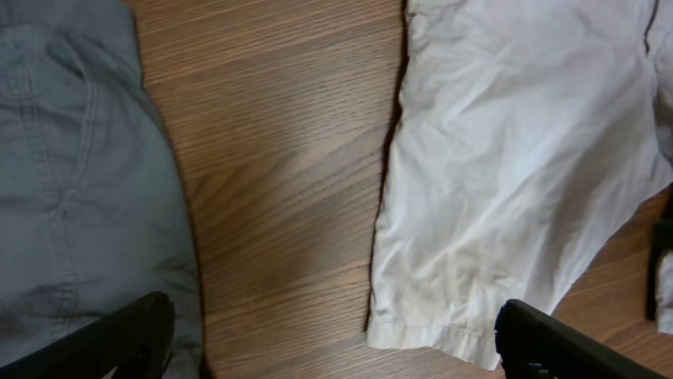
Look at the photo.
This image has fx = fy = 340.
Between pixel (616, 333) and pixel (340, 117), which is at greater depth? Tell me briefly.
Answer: Looking at pixel (616, 333) and pixel (340, 117), the one further back is pixel (616, 333).
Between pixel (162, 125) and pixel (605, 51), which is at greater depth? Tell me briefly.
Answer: Looking at pixel (162, 125) and pixel (605, 51), the one further back is pixel (605, 51).
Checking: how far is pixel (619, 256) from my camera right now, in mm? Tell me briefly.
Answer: The estimated depth of pixel (619, 256) from the camera is 367 mm.
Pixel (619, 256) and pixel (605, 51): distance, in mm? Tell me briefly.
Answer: The direct distance between pixel (619, 256) and pixel (605, 51) works out to 217 mm.
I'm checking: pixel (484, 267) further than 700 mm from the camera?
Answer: nope
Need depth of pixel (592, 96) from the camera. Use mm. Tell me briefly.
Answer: In this image, the depth of pixel (592, 96) is roughly 346 mm.
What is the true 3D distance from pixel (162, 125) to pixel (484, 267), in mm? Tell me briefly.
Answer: Pixel (162, 125) and pixel (484, 267) sit about 335 mm from each other.
